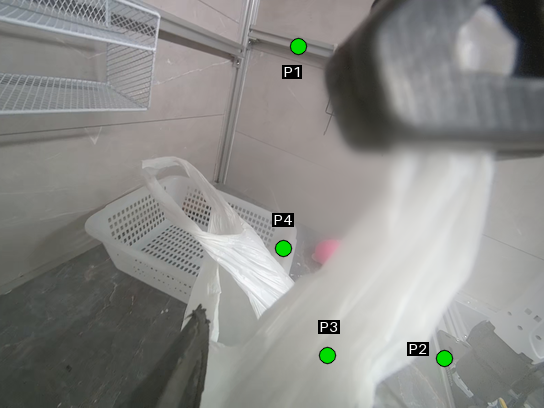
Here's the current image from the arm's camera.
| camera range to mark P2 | 492 millimetres |
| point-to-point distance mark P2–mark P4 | 385 millimetres |
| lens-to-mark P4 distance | 496 millimetres |
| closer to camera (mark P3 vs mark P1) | mark P3 |
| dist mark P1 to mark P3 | 741 millimetres |
